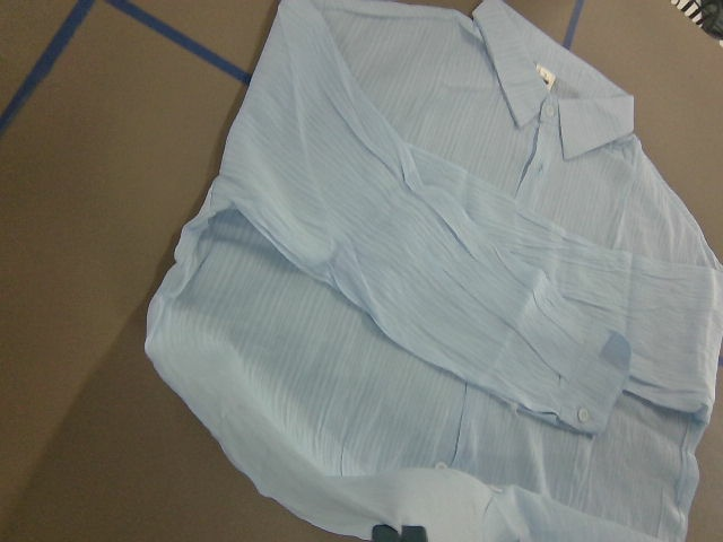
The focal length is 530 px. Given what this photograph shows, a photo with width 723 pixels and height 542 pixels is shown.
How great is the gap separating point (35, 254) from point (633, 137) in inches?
23.44

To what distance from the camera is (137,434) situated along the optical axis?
355 mm

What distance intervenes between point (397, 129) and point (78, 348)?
0.309m

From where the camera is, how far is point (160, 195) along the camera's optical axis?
1.261 feet

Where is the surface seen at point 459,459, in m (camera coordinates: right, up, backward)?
(0.082, -0.156, -0.444)

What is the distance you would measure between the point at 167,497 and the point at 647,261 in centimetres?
51.8

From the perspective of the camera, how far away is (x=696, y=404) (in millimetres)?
560

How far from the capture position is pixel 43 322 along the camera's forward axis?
0.343 m

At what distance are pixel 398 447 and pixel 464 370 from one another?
9.0cm

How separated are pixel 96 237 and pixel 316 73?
222 mm

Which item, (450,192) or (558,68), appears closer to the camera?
(450,192)

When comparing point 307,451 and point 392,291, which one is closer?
point 307,451

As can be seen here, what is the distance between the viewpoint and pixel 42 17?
36.9 cm

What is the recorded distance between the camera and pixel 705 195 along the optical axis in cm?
63.0

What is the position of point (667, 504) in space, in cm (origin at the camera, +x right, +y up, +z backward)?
(31.0, -23.4, -53.1)

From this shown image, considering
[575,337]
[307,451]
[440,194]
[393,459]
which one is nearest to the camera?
[307,451]

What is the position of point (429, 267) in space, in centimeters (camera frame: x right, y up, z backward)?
(6.0, 0.6, -46.1)

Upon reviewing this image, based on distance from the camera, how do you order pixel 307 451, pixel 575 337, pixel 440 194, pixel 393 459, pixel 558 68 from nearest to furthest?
pixel 307 451, pixel 393 459, pixel 440 194, pixel 575 337, pixel 558 68

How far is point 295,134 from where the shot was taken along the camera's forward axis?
0.433 meters

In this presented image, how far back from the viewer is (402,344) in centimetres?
43.9

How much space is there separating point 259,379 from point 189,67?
246 millimetres

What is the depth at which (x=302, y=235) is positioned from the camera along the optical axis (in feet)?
1.380

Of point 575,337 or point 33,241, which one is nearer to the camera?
point 33,241
